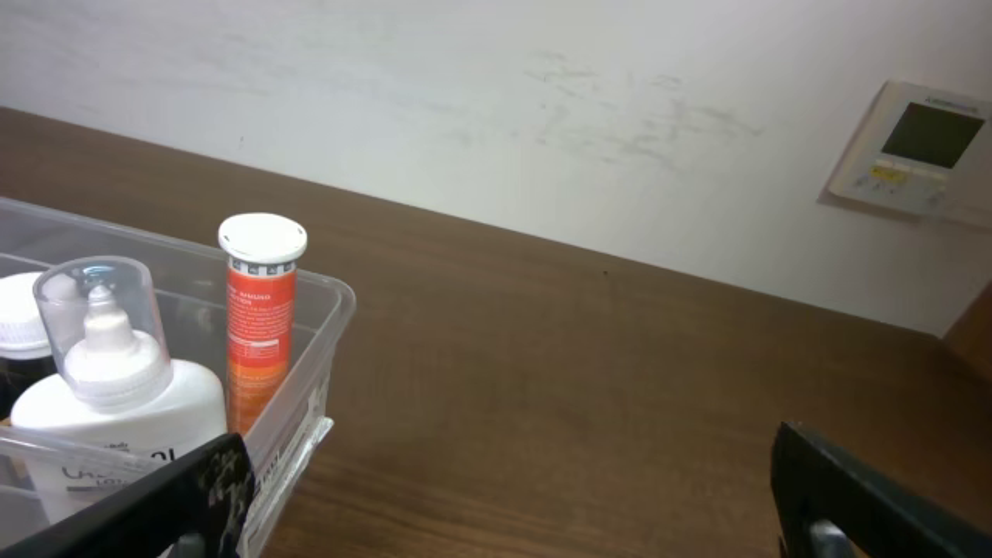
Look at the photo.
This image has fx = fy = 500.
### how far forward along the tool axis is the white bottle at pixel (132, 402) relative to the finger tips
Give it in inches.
2.4 inches

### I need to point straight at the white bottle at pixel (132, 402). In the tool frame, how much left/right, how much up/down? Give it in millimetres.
Left by 120 millimetres, down by 36 millimetres

